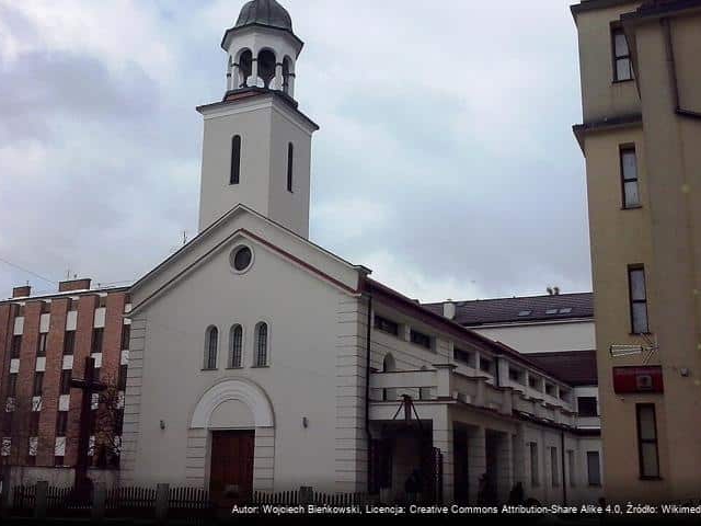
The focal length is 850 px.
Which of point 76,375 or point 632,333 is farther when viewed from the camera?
point 76,375

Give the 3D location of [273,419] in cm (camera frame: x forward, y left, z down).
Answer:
(3067, 278, 562)

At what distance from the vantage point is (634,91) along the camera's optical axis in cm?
2455

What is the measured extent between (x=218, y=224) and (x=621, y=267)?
16.2m

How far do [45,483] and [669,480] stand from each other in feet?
60.9

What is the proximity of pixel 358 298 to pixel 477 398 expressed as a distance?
6.37m

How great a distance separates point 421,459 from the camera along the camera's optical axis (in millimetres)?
33621

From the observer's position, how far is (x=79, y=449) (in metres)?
29.0

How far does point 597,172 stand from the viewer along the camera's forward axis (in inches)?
958

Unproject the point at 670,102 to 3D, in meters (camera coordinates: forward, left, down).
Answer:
(19.51, -7.24, -3.63)

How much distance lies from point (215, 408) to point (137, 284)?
663 centimetres

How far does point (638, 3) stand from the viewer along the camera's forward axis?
2518 cm

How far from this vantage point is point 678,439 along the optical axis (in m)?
17.8

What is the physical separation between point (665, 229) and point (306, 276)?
50.5 feet

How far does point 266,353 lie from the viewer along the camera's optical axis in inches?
1251

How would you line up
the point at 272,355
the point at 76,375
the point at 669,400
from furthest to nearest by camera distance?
the point at 76,375 → the point at 272,355 → the point at 669,400

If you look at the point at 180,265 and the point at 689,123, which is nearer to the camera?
the point at 689,123

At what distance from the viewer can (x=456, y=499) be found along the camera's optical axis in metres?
32.7

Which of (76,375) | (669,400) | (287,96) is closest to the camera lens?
(669,400)

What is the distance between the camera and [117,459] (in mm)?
47748

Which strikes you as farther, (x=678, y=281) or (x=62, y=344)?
(x=62, y=344)

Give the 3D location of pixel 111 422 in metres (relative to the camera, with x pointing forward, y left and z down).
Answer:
(52.20, 14.76, 9.83)

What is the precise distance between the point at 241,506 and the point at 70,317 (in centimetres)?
4373
